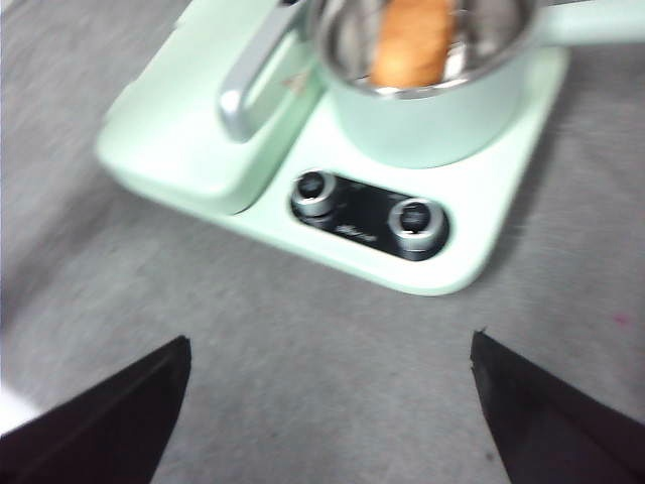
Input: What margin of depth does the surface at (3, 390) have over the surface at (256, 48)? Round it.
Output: 7 centimeters
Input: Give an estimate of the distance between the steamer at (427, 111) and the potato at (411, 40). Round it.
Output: 5 centimeters
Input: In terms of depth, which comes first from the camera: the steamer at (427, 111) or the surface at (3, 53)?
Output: The steamer at (427, 111)
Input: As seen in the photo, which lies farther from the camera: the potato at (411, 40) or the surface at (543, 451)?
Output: The potato at (411, 40)
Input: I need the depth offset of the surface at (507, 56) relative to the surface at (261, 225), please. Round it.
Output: -9 centimeters
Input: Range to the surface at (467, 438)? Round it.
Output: 32 centimeters
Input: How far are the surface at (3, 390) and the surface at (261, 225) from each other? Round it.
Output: 30 centimeters
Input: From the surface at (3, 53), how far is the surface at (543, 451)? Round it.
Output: 85 centimeters
